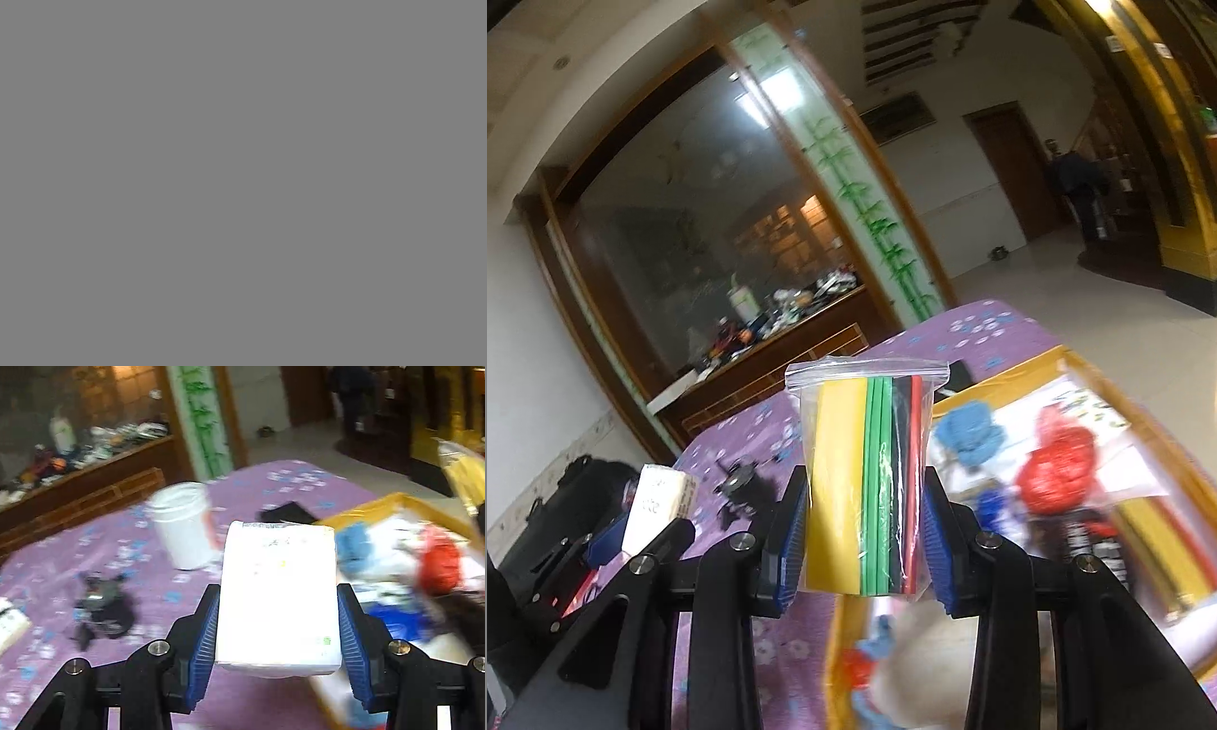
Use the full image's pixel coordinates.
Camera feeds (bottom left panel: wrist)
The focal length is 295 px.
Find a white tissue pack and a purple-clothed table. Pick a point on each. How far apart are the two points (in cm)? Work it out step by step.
White tissue pack: at (277, 593), depth ≈ 10.8 cm
Purple-clothed table: at (54, 565), depth ≈ 48.1 cm
Difference in the image plane ≈ 47.4 cm
Depth difference = 48.1 − 10.8 = 37.3 cm
Straight-line distance = √(difference in the image plane² + depth difference²) = √(47.4² + 37.3²) = 60.3 cm
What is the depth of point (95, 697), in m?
0.057
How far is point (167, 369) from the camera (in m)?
1.075
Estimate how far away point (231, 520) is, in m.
0.529
